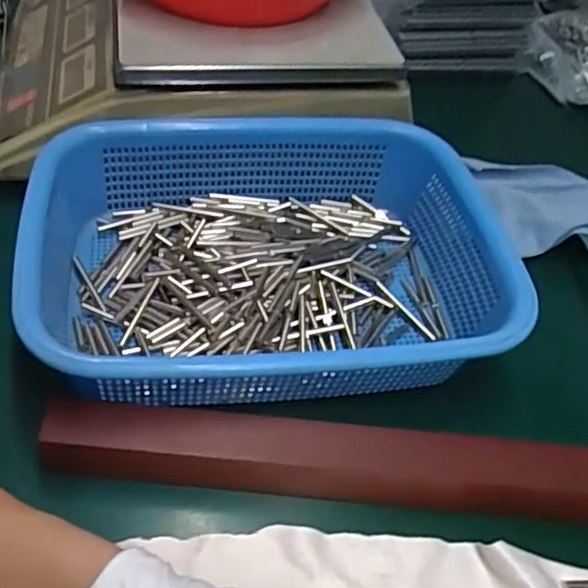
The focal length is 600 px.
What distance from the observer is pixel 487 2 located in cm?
59.2

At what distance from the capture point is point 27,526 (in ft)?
0.791

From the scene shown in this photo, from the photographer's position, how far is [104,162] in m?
0.406

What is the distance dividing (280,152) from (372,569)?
27.8 centimetres

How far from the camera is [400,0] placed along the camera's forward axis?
565 mm

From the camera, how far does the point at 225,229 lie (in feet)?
1.403

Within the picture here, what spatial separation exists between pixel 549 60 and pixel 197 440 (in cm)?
56.5

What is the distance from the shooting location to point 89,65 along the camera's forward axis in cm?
42.6

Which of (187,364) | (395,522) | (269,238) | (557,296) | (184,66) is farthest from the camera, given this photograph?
(557,296)

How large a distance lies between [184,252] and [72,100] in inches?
5.30

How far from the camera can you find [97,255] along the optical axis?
405mm

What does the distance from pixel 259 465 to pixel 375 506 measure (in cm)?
7.3

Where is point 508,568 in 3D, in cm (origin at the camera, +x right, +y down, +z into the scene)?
(10.4, 13.4, 31.0)

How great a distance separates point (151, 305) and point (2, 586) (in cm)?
18.8

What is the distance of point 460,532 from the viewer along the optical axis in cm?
33.0

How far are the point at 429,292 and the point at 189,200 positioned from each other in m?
0.189

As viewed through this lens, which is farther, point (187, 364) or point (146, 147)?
point (146, 147)

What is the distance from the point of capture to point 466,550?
1.065 feet

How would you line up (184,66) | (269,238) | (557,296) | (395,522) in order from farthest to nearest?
(557,296), (269,238), (184,66), (395,522)

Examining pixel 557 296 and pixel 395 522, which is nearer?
pixel 395 522

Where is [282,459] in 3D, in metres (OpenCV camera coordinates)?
(-0.006, 0.083, 0.303)

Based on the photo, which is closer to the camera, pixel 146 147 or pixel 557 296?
pixel 146 147

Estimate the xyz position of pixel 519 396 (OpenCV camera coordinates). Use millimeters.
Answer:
(181, 83, 511)
